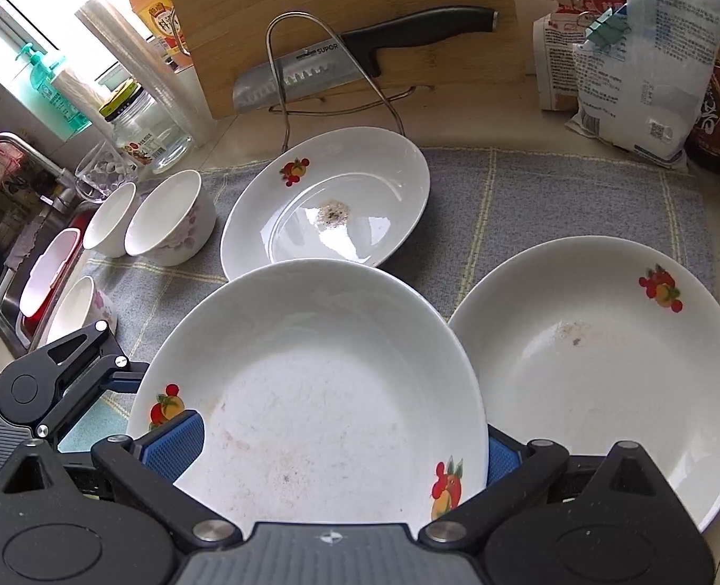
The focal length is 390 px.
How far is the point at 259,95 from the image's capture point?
0.37 metres

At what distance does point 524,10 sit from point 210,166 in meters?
0.41

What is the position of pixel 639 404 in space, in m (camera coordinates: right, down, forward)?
(0.152, 0.056, 0.167)

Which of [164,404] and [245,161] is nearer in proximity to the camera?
[164,404]

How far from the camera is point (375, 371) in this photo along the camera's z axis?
0.15 m

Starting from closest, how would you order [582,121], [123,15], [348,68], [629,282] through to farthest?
[629,282] < [582,121] < [348,68] < [123,15]

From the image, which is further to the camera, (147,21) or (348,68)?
(147,21)

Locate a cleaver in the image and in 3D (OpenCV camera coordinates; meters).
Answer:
(323,64), at (-0.029, -0.207, 0.314)

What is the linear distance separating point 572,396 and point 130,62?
23.41 inches

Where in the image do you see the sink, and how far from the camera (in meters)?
(8, 301), 0.791 meters

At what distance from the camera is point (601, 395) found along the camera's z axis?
0.18m

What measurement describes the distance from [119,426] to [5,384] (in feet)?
0.60

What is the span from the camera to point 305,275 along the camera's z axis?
0.525 feet

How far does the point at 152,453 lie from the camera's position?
0.294ft

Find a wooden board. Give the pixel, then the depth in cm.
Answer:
(344, 21), 28.5 cm

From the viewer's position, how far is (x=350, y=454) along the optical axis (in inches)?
5.48

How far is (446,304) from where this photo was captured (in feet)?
0.81

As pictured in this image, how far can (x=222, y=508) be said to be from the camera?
0.471 feet

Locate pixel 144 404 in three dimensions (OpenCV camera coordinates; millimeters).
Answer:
(-100, 51, 159)

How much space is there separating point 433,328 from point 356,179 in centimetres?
23.4
